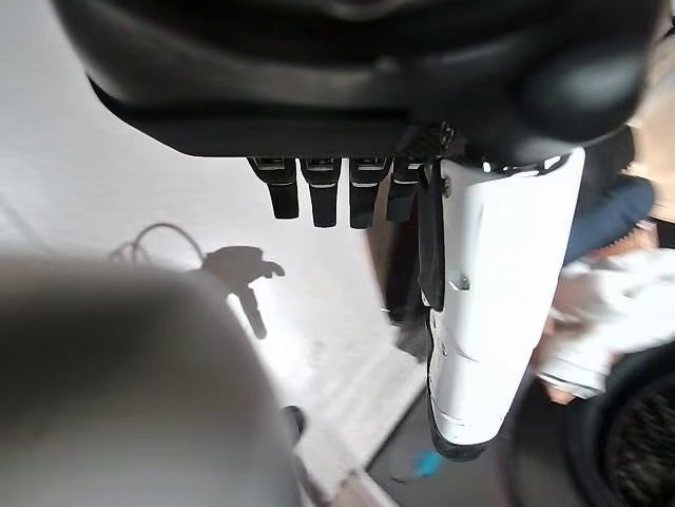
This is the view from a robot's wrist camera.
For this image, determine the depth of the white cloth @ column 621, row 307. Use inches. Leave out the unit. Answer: 14.8
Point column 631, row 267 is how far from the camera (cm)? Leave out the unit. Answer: 39.4
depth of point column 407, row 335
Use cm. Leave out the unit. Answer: 70.9
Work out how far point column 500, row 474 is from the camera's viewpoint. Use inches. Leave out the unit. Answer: 17.8
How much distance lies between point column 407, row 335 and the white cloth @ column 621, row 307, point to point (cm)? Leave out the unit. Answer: 39.4
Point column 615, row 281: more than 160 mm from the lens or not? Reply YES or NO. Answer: YES
